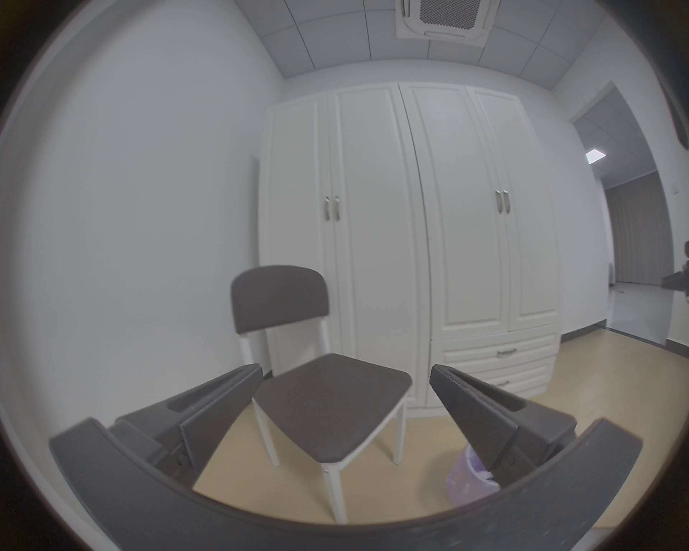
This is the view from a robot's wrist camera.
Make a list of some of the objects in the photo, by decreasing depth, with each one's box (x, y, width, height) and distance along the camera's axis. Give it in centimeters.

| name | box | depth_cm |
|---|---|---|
| white wardrobe | [259, 83, 303, 332] | 73.5 |
| dark brown chair | [231, 265, 181, 259] | 41.1 |

